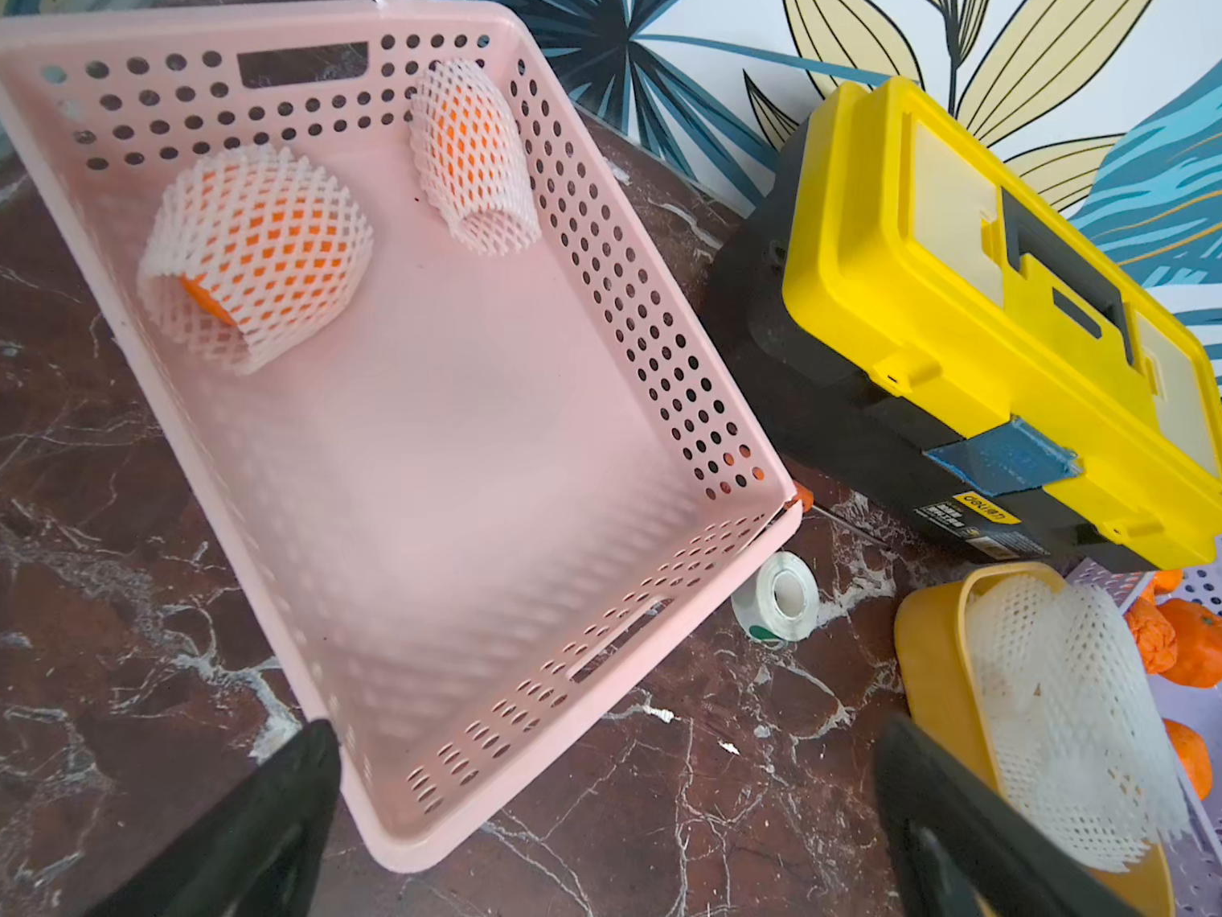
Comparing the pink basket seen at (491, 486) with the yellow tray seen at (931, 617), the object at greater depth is the yellow tray.
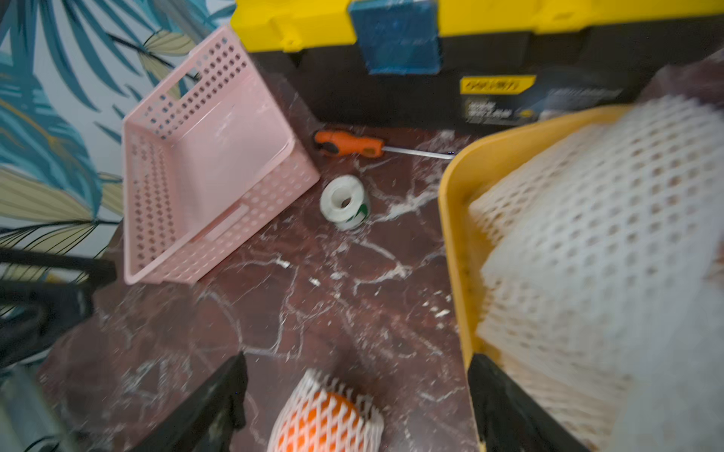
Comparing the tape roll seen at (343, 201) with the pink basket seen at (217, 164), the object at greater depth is the pink basket.
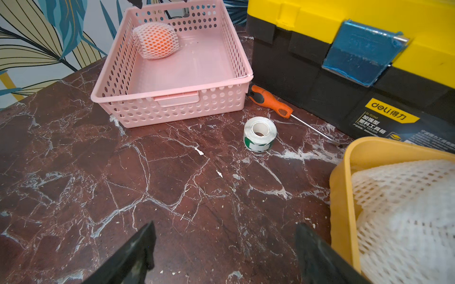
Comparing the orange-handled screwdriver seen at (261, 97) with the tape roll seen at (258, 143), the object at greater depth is the orange-handled screwdriver.
